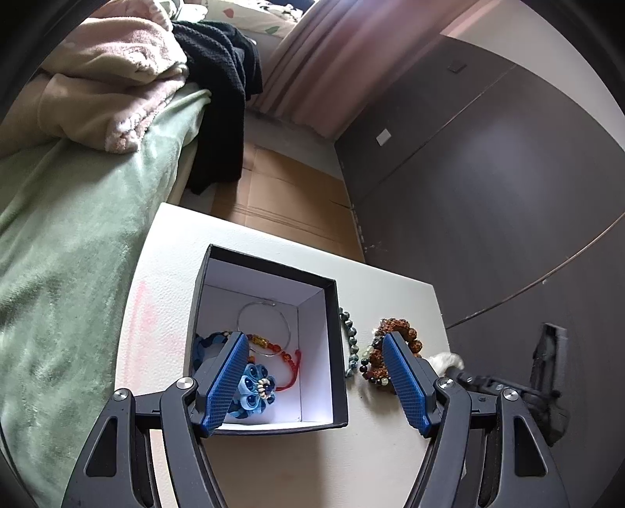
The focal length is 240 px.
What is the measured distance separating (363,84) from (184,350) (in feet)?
5.115

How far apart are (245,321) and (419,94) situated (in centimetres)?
137.2

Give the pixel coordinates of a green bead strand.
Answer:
(351, 339)

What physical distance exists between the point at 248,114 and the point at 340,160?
66.5cm

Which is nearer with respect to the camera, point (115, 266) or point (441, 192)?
point (115, 266)

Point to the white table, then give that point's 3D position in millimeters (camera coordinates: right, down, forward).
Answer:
(164,281), at (-123, 8, 170)

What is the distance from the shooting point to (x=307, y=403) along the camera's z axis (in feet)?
0.586

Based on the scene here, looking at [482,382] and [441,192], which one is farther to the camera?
[441,192]

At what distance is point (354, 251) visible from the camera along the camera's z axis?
1.094 meters

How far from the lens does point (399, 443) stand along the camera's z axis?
0.216m

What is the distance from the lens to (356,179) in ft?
4.197

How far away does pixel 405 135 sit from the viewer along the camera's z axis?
0.995 m

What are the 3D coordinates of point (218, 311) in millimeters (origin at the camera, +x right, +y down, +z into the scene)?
(-79, 33, 186)

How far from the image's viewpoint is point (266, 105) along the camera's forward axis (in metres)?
1.174

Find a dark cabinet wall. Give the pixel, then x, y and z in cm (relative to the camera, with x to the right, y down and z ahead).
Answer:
(488, 176), at (60.4, -33.3, 62.6)

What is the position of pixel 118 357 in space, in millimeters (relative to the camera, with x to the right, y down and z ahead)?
(-140, 62, 122)

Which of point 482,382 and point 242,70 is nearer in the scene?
point 482,382

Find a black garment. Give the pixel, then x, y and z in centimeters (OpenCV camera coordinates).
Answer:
(222,97), at (-20.9, -39.6, 41.3)

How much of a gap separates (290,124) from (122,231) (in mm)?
1492

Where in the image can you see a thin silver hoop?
(263, 328)

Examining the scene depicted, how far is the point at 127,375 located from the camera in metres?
0.120

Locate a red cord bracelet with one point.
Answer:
[288, 359]

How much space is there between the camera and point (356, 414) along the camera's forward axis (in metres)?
0.212
